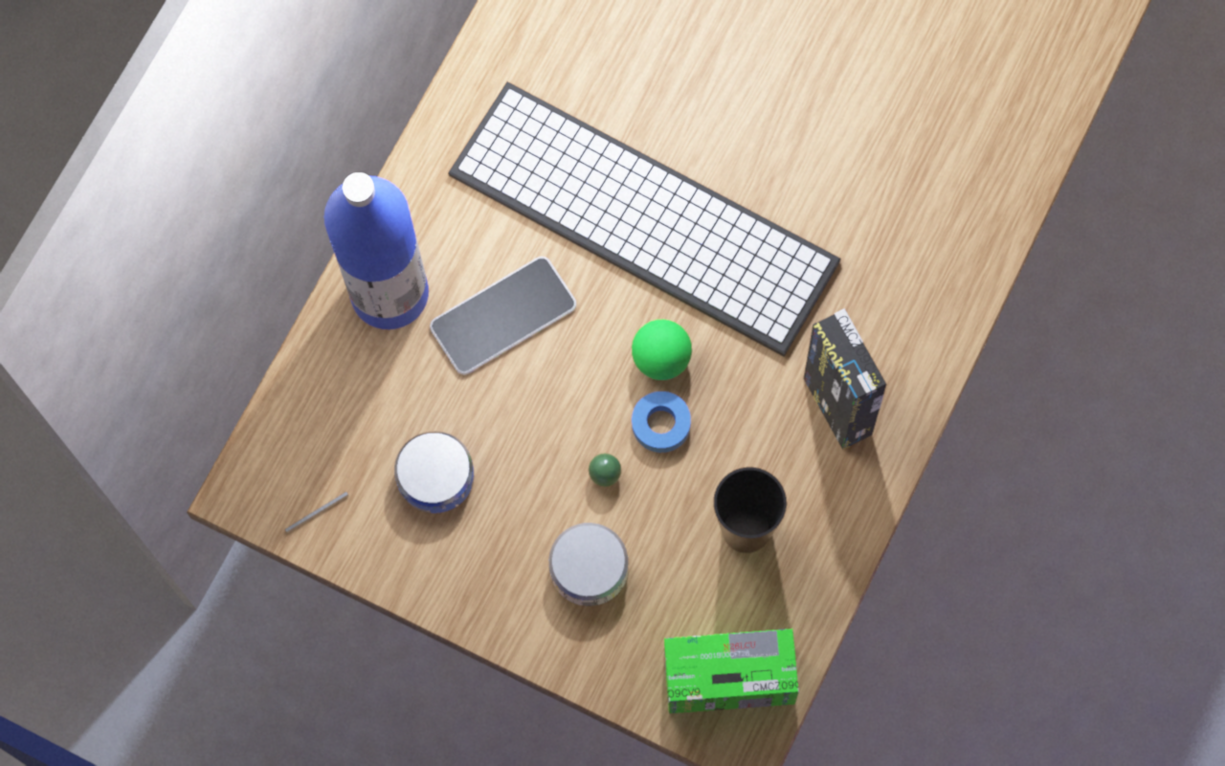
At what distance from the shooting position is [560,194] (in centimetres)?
283.4

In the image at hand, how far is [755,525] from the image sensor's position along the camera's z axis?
2727 millimetres

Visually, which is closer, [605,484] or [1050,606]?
[605,484]

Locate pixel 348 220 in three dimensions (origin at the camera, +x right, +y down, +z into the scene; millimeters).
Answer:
(-267, -164, 2557)

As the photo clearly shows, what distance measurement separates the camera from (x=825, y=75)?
289.2 centimetres

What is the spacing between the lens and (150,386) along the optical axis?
282.5 cm

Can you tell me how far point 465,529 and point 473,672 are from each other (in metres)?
0.68

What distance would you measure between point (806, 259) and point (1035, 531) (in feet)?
2.58

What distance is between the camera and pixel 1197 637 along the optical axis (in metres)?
3.37

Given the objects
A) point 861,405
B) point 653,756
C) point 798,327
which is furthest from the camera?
point 653,756

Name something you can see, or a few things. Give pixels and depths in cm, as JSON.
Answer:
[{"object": "can", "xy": [589, 564], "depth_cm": 268.6}]

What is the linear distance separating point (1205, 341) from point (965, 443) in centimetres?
36.8

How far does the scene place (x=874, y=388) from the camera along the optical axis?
101.69 inches

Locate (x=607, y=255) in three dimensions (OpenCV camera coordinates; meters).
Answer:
(-0.006, -0.142, 2.814)

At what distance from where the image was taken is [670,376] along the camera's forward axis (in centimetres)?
274.7

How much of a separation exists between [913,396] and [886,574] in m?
0.68

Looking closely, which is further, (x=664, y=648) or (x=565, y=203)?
(x=565, y=203)

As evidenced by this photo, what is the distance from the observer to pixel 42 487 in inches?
136.36
